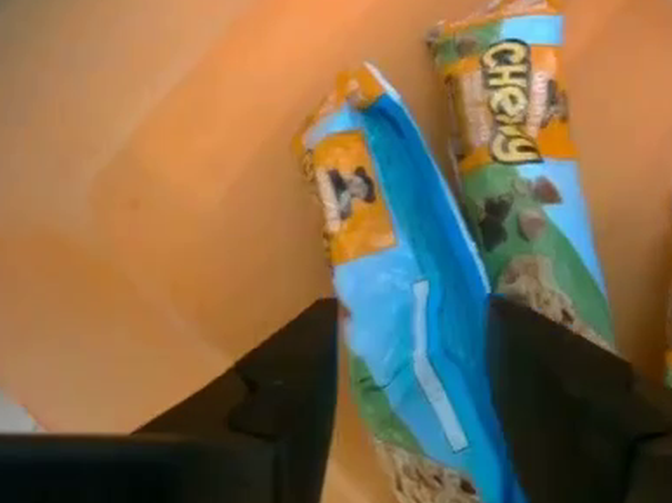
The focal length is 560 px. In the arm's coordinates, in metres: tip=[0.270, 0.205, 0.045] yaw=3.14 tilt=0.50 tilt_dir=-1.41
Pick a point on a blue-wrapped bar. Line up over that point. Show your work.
Blue-wrapped bar: at (415, 347)
Going straight down, the gripper lands at: (393, 318)
Gap right in the picture ≈ 0.005 m
Gap up in the picture ≈ -0.007 m
Picture right, in the arm's axes = (cos(yaw), sin(yaw)) = (cos(3.14), sin(3.14)) = (-1.000, 0.002)
Picture up, in the arm's axes = (-sin(yaw), cos(yaw)) = (-0.002, -1.000)
Move = gap right * picture right + gap up * picture up = 0.005 * (-1.000, 0.002) + (-0.007) * (-0.002, -1.000) = (-0.005, 0.007) m
New position = tip + move = (0.270, 0.205) + (-0.005, 0.007) = (0.265, 0.212) m
Length of the move = sqrt((-0.005)^2 + 0.007^2) = 0.009 m
Already lined up (within 0.02 m)? 0.009 < 0.02, so yes
